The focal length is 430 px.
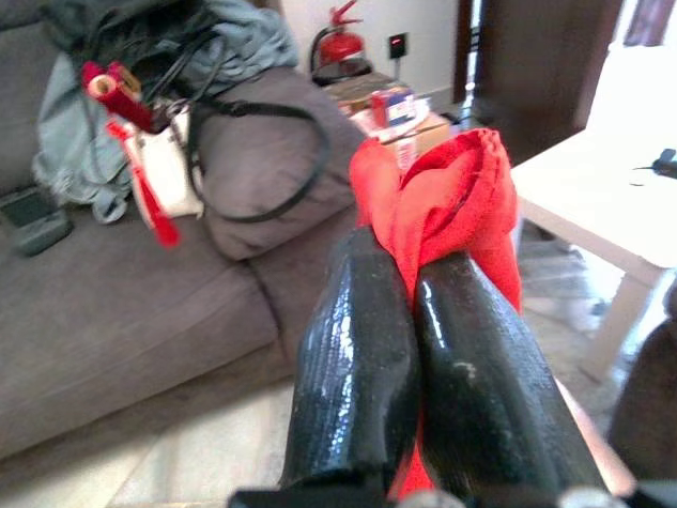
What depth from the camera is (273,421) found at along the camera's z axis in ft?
2.994

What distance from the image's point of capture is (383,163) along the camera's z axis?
8.5 cm

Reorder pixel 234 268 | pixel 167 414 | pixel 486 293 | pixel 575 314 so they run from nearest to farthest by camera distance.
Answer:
pixel 486 293 → pixel 234 268 → pixel 167 414 → pixel 575 314

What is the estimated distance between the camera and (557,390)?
0.195 feet

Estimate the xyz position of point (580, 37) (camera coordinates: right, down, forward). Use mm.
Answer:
(507, -454, 904)

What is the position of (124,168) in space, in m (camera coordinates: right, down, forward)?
(-0.380, -0.152, 0.769)

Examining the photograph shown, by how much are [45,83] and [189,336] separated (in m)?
0.625

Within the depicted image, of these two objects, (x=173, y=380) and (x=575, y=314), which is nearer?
(x=173, y=380)

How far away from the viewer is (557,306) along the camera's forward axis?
1033mm

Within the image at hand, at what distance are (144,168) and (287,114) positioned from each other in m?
0.244

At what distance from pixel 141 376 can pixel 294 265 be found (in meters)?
0.297

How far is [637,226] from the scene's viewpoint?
72.1cm

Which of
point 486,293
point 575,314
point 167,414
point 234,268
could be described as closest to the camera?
point 486,293

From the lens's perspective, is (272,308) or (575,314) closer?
(272,308)

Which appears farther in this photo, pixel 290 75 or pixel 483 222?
pixel 290 75

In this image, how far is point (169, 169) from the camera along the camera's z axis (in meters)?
0.699

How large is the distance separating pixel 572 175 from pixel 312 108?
532mm

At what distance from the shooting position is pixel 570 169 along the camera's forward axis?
2.814 ft

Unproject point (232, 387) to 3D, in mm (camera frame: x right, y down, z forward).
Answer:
(-205, 258, 844)

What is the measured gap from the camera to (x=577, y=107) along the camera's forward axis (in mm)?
943

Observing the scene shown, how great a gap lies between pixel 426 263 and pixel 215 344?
69.1 centimetres

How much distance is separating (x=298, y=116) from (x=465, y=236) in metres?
0.614

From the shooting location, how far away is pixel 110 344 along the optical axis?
639 millimetres
